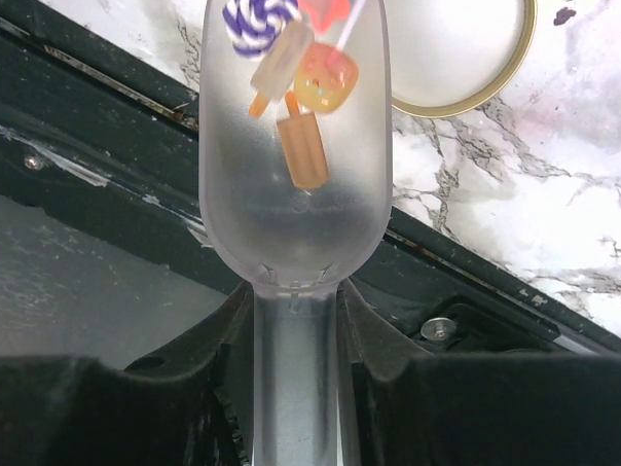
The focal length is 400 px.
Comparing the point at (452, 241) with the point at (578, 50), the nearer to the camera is the point at (578, 50).
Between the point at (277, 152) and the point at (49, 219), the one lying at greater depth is the point at (49, 219).
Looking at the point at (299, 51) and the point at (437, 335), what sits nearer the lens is the point at (299, 51).
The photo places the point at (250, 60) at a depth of 12.5 centimeters.
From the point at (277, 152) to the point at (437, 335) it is 28.8 centimeters.
